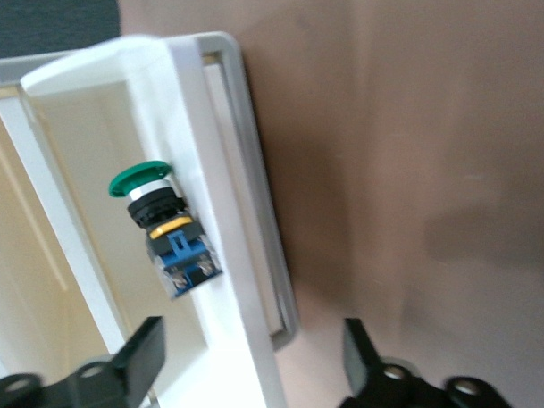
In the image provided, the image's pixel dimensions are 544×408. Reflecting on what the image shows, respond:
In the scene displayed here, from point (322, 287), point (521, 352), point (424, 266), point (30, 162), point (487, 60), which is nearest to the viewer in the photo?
point (487, 60)

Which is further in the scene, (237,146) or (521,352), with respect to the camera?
(237,146)

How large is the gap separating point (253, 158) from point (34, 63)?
6.14 inches

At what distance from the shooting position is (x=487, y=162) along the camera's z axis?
0.133 m

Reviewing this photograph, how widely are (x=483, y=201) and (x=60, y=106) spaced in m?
0.258

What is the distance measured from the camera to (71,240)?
0.233m

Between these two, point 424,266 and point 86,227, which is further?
point 86,227

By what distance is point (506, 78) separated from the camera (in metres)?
0.119

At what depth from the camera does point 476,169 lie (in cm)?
13.8

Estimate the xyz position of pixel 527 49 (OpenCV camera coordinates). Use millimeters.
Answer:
(83, -50, 111)

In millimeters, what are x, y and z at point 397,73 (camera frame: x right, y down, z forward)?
(57, -59, 155)

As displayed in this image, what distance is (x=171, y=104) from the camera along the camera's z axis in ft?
0.563

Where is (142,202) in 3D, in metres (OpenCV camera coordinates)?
(-0.077, -0.001, 0.206)

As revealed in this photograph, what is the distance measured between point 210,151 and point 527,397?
18.3cm

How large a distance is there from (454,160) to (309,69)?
0.103 metres

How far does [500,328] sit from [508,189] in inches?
2.55

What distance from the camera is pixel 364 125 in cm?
18.2

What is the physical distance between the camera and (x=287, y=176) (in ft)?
0.883

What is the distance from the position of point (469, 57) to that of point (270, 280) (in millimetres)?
242

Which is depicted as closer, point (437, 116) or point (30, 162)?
point (437, 116)

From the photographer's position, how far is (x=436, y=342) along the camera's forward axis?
18.6cm

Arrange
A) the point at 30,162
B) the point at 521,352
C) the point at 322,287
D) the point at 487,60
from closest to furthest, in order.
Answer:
the point at 487,60 < the point at 521,352 < the point at 30,162 < the point at 322,287

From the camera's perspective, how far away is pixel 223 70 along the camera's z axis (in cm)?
26.5
